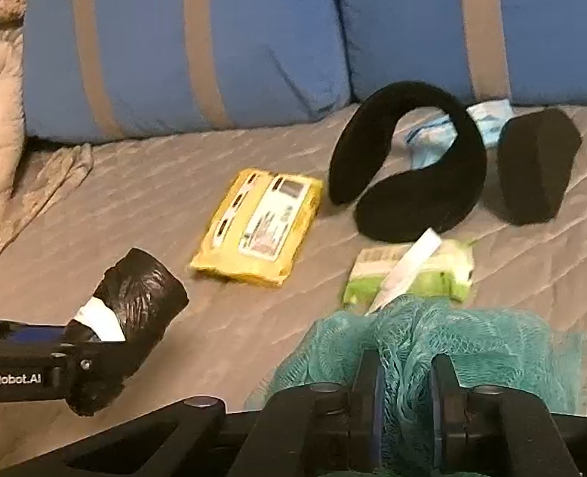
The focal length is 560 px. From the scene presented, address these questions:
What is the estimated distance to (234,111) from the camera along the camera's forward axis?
78.0 cm

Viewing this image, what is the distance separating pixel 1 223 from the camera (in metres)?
0.80

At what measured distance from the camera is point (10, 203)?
862 mm

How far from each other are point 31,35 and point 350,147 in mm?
683

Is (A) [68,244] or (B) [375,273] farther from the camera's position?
(A) [68,244]

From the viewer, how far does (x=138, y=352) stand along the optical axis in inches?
11.57

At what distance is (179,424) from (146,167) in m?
0.77

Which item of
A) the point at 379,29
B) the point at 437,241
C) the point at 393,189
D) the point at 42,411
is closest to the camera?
the point at 437,241

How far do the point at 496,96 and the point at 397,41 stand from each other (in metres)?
0.13

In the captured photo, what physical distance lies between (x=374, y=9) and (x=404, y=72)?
0.09 m

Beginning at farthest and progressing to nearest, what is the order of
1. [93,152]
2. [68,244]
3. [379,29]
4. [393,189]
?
[93,152] > [68,244] > [379,29] > [393,189]

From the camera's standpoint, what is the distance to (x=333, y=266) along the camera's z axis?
50.1cm

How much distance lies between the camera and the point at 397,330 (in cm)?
13.6

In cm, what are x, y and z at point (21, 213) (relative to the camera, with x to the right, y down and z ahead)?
(-42.9, -3.7, 81.2)

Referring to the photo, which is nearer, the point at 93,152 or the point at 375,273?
the point at 375,273

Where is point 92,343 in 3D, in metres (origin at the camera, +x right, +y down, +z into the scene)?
(-0.105, 0.053, 0.276)

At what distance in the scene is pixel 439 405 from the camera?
10.1cm

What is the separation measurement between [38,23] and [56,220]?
351 mm

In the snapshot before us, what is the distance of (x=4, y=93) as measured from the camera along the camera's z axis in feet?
2.82

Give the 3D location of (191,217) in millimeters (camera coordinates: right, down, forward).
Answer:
(-119, -23, 649)

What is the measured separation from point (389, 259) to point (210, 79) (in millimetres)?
439

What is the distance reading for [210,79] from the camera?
76.3 cm

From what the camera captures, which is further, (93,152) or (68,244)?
(93,152)
